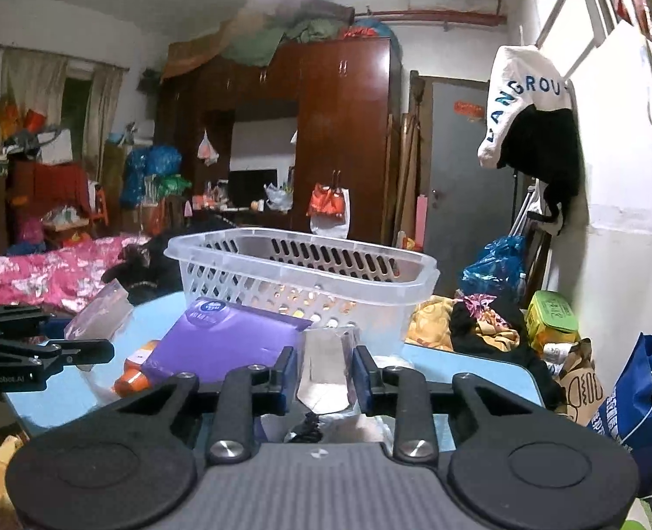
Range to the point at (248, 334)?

Depth: 0.239 m.

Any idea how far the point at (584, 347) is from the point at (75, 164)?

~3.960 m

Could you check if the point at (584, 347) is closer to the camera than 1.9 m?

Yes

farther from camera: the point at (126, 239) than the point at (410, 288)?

Yes

